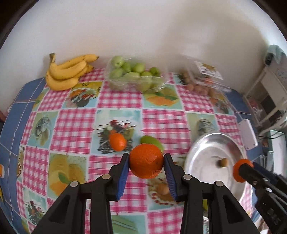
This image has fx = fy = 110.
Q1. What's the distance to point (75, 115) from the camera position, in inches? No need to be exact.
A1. 10 inches.

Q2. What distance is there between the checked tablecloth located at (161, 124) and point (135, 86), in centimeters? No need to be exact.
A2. Roughly 13 centimeters in a straight line.

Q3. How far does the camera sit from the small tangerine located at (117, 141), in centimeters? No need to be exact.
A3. Roughly 21 centimeters.

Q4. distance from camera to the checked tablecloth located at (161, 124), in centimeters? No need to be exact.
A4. It's about 28 centimeters away.

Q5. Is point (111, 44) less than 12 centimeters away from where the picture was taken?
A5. no

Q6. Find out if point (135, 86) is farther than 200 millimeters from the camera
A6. yes

